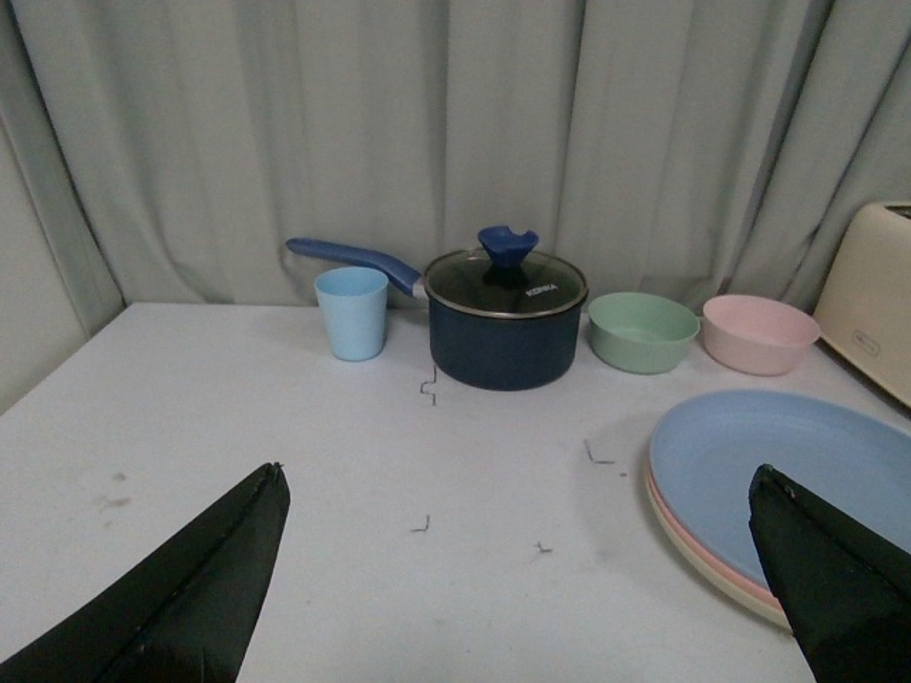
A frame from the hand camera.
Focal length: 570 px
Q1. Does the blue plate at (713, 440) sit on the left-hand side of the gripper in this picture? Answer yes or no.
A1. No.

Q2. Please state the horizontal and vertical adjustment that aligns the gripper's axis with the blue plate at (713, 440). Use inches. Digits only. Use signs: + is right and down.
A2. [8.4, 9.4]

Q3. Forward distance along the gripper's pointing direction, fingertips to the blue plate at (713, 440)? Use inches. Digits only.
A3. 11.9

